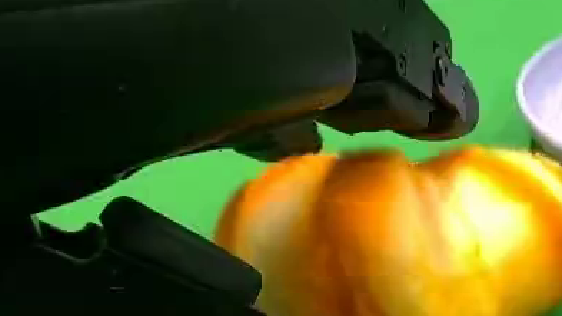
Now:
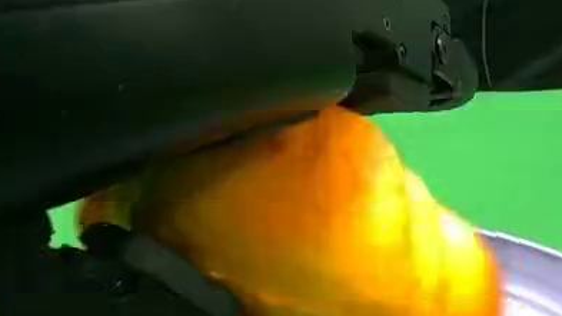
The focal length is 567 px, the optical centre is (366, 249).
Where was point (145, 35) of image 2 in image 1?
on the gripper
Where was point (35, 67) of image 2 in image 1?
on the gripper
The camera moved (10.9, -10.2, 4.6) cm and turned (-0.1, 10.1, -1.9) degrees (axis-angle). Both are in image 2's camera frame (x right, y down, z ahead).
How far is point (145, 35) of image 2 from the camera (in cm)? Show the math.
In image 1: it moves with the camera, so can't triangulate
Depth by eye ≈ 6.1 cm
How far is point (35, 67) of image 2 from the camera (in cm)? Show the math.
In image 1: it moves with the camera, so can't triangulate
Depth by eye ≈ 5.4 cm
